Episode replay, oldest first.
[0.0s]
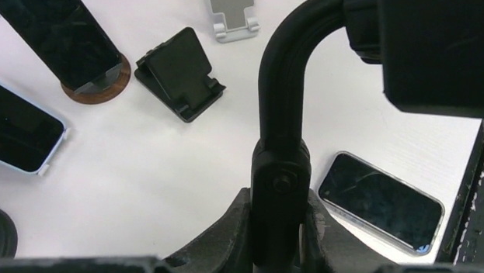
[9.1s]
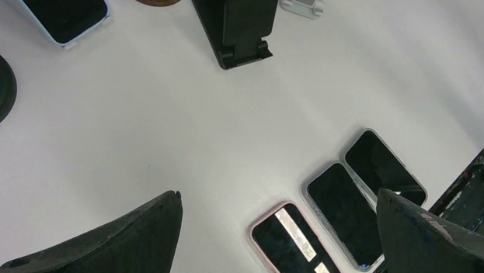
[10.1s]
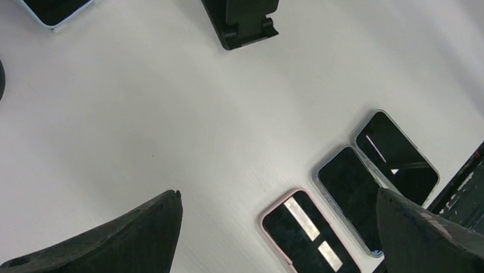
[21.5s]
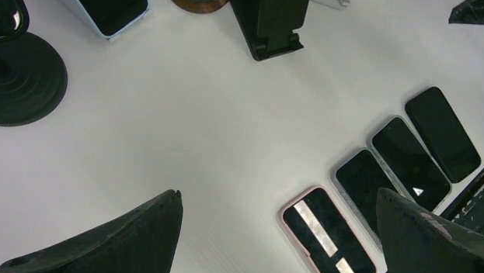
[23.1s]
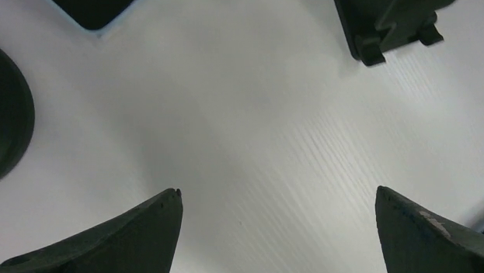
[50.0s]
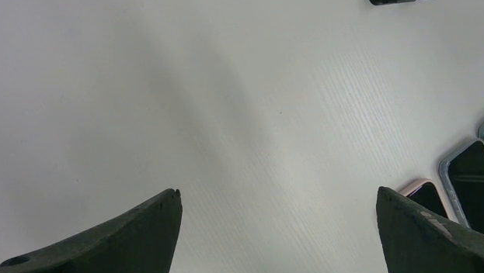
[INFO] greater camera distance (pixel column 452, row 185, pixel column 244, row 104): pixel column 452, row 185
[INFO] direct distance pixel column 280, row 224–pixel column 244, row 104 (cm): 11
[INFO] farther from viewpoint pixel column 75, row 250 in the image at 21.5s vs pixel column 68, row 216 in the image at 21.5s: pixel column 68, row 216 in the image at 21.5s
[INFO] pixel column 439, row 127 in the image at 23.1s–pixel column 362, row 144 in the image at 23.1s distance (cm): 8
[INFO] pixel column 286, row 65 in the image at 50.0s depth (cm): 31
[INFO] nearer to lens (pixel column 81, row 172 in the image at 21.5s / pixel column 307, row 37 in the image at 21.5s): pixel column 81, row 172 in the image at 21.5s
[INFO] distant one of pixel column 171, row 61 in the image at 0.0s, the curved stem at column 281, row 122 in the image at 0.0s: pixel column 171, row 61 in the image at 0.0s
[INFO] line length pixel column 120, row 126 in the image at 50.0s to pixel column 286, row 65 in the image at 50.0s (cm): 15
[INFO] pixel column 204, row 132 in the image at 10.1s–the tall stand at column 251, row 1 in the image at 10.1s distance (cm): 16
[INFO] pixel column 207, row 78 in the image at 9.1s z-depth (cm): 45
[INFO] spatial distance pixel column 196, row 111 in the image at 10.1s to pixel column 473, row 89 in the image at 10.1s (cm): 46
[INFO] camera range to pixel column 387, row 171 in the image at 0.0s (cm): 41
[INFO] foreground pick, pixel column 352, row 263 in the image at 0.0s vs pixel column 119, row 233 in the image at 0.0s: pixel column 352, row 263 in the image at 0.0s
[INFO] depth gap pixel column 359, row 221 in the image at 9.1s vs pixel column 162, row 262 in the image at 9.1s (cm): 32
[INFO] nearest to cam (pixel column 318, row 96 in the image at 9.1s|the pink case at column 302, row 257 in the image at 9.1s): pink case at column 302, row 257 in the image at 9.1s
